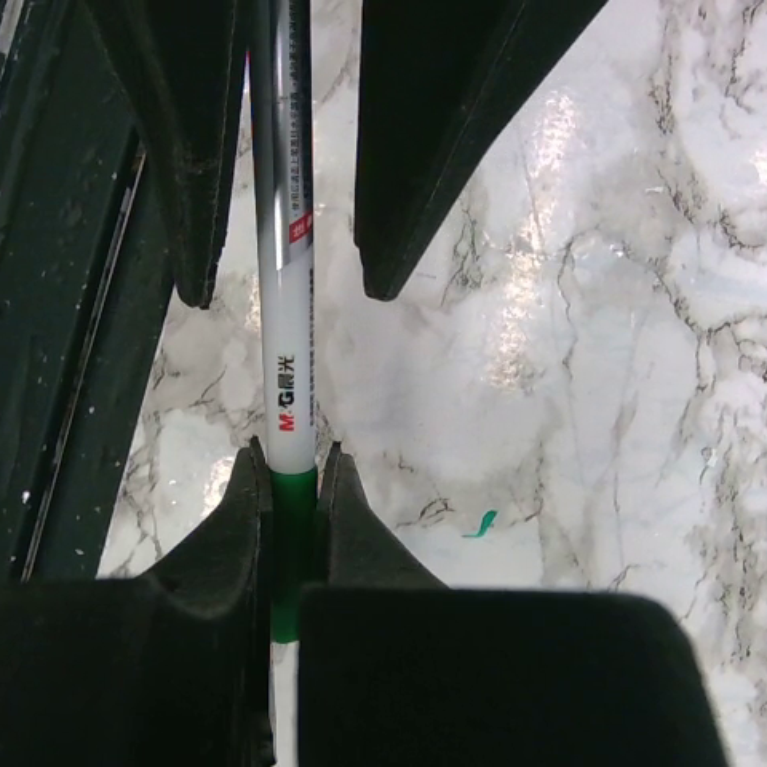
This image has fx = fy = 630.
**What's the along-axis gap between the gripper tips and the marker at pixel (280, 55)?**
2.0 centimeters

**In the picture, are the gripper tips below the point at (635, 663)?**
no

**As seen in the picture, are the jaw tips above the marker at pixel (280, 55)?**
no

